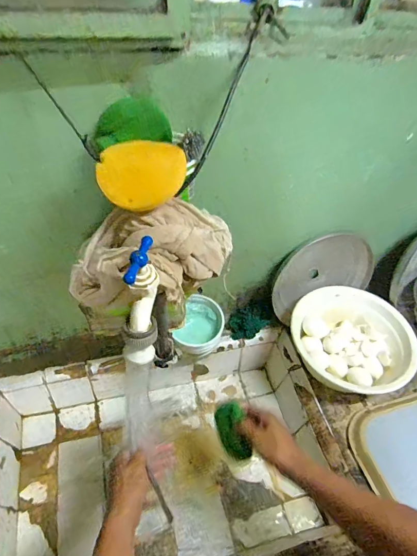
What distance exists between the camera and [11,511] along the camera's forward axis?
61.6 centimetres

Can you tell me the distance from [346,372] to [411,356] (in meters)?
0.128

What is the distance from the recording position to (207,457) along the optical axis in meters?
0.717

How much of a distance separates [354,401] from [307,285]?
0.860ft

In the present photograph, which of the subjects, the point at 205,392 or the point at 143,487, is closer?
the point at 143,487

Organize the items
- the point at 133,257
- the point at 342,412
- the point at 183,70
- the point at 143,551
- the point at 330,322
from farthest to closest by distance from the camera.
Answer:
the point at 330,322
the point at 342,412
the point at 143,551
the point at 183,70
the point at 133,257

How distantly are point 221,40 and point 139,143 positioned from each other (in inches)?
7.09

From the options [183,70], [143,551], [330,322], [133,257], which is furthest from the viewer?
[330,322]

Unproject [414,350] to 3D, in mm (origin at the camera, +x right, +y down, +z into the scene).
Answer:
(414, 145, 712)

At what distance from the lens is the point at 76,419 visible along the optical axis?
76.0 centimetres

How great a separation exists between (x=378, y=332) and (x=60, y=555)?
2.421ft

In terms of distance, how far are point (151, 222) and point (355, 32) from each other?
1.286ft

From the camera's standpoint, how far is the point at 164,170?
1.401 ft

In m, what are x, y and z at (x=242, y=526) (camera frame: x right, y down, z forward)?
(0.063, 0.457, 0.635)

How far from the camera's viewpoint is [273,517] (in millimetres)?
644

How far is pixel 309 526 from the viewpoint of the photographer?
62.0 cm

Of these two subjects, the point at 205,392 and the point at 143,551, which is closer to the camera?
the point at 143,551

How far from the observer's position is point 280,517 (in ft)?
2.103

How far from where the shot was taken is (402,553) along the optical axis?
38.5 centimetres

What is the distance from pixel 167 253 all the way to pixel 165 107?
18.6cm

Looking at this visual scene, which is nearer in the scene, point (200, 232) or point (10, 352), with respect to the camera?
point (200, 232)

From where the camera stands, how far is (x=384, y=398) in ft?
2.315

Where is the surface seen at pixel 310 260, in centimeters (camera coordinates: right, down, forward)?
(22.1, -3.6, 79.0)
